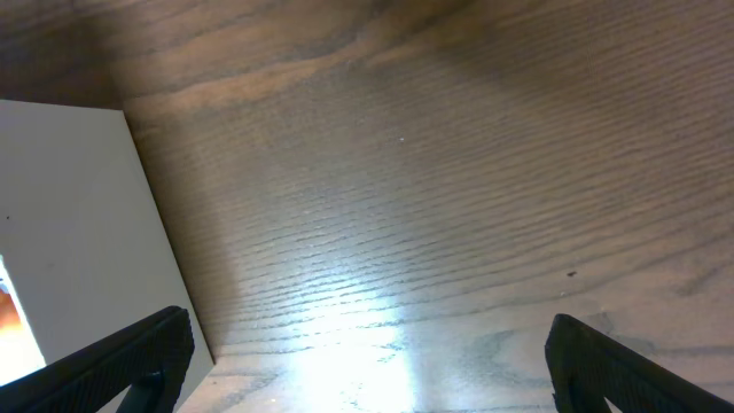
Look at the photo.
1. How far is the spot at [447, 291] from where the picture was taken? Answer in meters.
0.236 meters
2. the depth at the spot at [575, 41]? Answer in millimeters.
204 millimeters
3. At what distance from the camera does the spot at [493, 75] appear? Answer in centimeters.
21.1 centimeters
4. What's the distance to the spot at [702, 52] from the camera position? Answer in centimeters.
19.7 centimeters
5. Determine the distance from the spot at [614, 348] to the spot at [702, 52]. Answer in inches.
8.3 inches
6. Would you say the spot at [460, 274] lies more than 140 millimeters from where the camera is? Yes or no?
Yes
